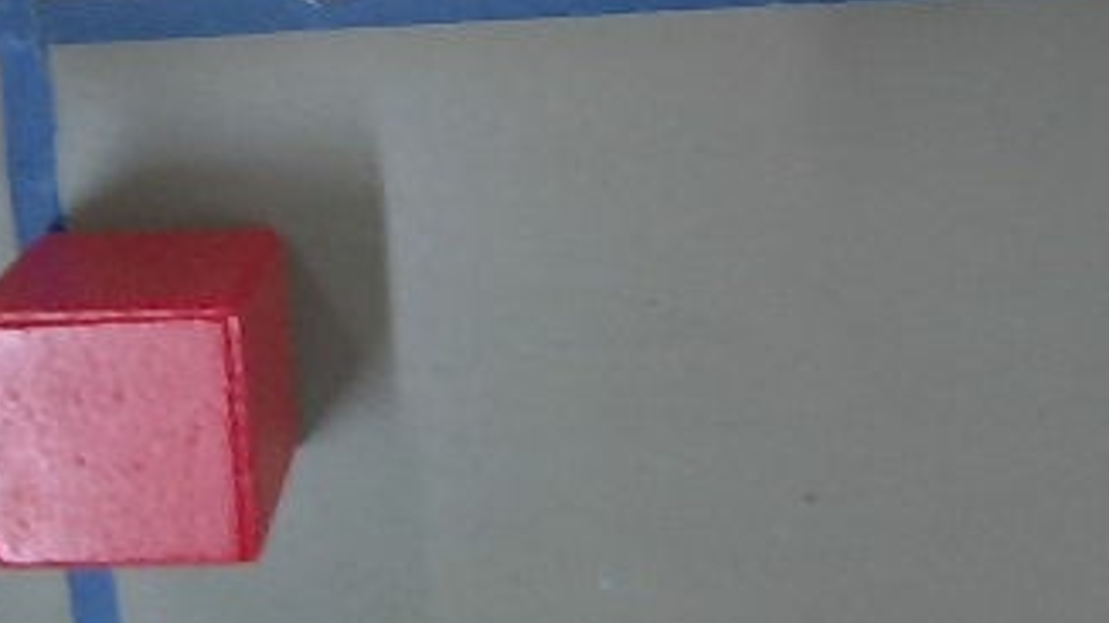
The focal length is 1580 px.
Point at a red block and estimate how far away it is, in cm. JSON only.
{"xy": [127, 352], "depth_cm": 27.3}
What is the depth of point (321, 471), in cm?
33.1
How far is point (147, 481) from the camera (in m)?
0.28
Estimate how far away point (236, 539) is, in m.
0.28
